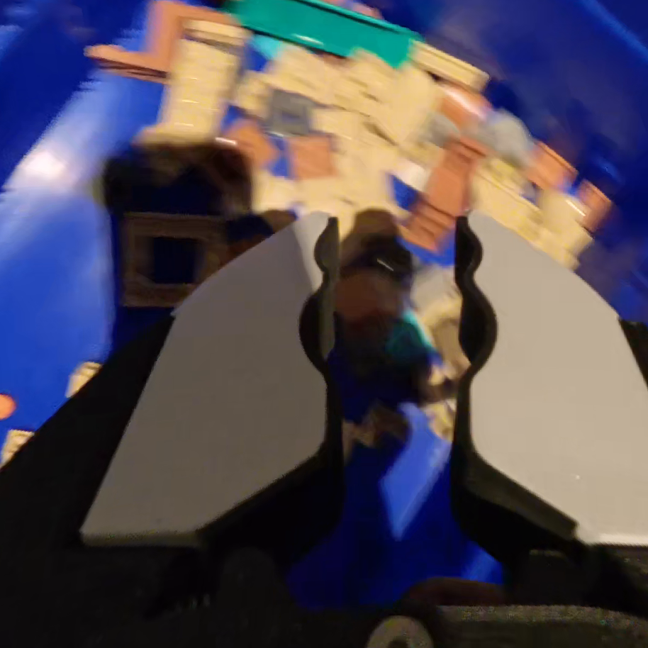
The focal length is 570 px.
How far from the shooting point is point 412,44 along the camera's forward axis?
0.199m

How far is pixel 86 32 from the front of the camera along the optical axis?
0.176 m

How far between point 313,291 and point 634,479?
0.057 metres

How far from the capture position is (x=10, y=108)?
0.561ft

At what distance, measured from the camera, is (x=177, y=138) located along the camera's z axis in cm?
19.8

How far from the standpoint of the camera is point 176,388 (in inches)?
3.34

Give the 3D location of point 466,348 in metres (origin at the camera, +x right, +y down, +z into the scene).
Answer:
(0.028, 0.004, 0.108)

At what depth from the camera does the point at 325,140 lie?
20.5 centimetres

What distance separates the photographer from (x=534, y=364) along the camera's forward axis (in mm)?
83

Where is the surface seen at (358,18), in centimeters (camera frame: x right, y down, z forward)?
(1.3, -11.0, 19.2)

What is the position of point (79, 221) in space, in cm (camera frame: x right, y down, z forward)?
(-8.0, -3.7, 20.3)

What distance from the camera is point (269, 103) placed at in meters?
0.197

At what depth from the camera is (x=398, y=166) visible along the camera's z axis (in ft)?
0.693
